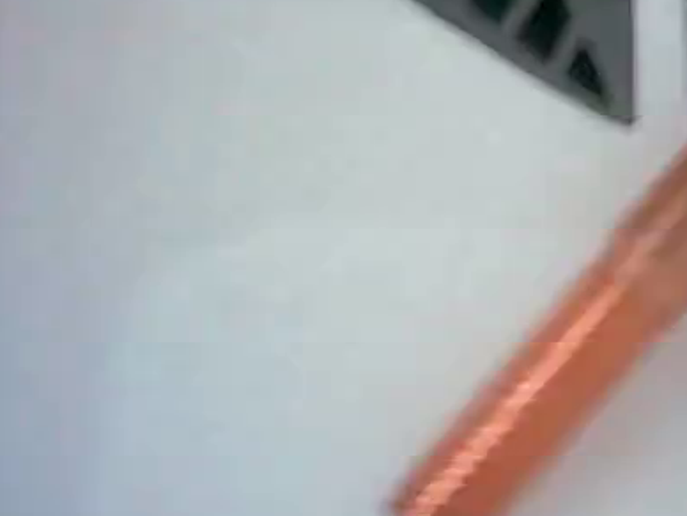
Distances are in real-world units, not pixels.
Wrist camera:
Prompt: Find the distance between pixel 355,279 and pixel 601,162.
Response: Roughly 5.9cm

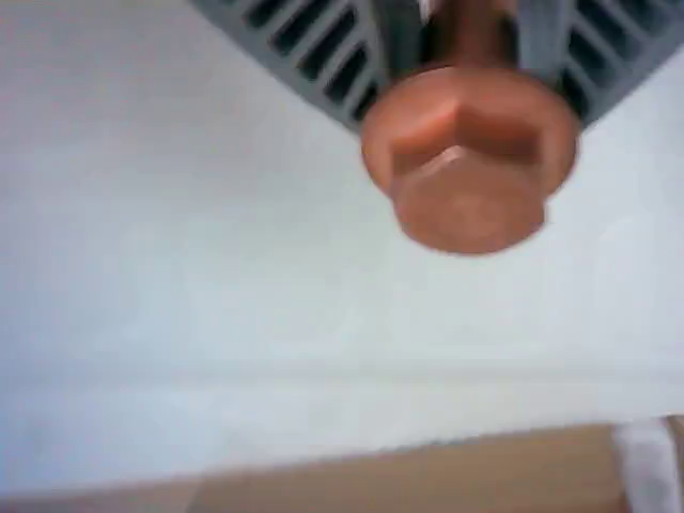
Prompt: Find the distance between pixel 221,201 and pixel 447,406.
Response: Roughly 20.6cm

